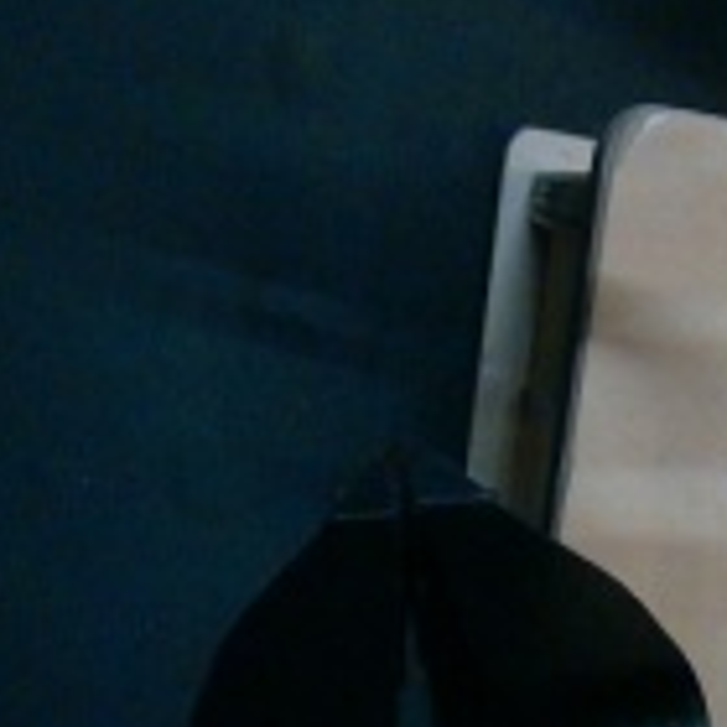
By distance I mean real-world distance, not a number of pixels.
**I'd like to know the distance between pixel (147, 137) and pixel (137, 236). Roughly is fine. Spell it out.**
Two centimetres

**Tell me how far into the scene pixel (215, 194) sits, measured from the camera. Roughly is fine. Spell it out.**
Twenty-four centimetres

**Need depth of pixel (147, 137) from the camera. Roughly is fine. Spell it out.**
Twenty-three centimetres

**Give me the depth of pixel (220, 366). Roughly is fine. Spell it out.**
Twenty-four centimetres

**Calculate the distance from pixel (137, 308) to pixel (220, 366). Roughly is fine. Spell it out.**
Three centimetres

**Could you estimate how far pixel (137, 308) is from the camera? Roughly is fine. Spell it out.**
Twenty-four centimetres

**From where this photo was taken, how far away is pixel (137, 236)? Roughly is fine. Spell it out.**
Twenty-four centimetres

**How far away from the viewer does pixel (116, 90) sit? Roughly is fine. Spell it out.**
Twenty-three centimetres

